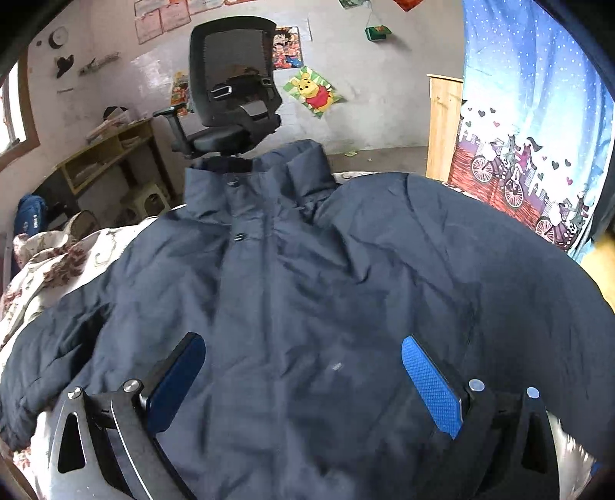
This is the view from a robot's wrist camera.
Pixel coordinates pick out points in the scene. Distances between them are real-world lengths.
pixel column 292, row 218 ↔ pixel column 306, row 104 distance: 167.9 cm.
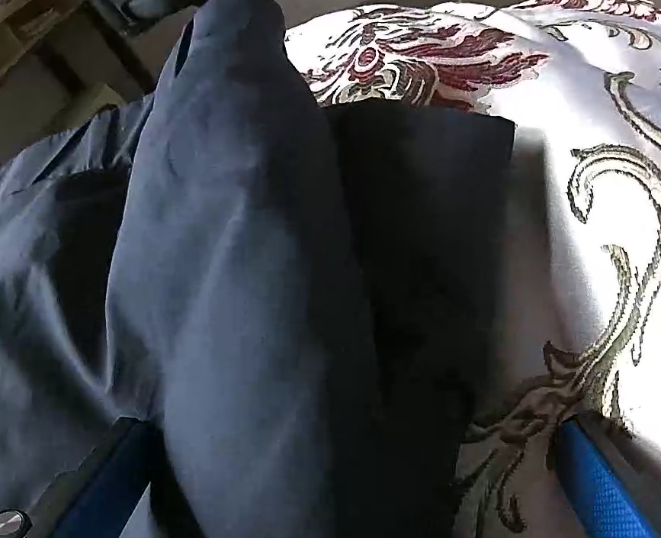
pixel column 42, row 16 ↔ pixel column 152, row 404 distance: 167.3 cm.
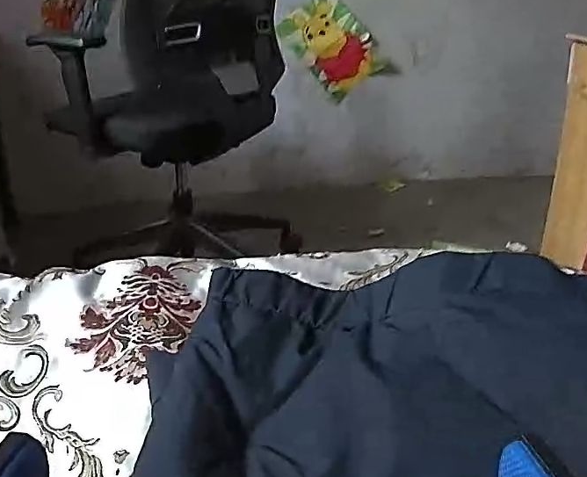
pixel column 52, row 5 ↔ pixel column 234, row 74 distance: 100.5 cm.
